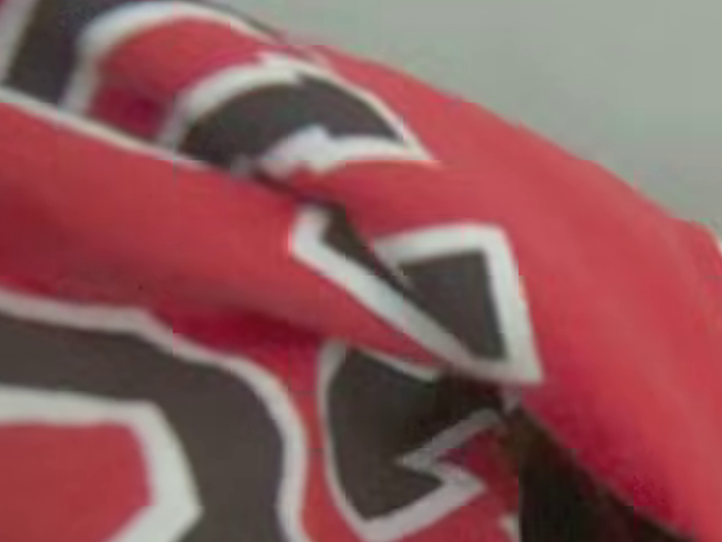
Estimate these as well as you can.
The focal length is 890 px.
Need depth of point x=652, y=35 from the camera. (in meters)
0.442 meters.

Need depth of point x=611, y=65 from the camera. (in meters)
0.452 meters.

Need depth of point x=710, y=202 from the camera. (in meters)
0.514 meters.

